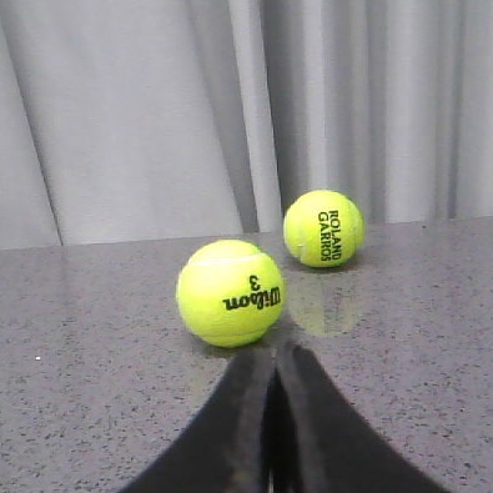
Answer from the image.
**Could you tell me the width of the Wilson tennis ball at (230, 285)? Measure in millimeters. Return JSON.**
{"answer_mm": 66}

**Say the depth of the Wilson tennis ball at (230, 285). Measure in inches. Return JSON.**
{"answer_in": 14.2}

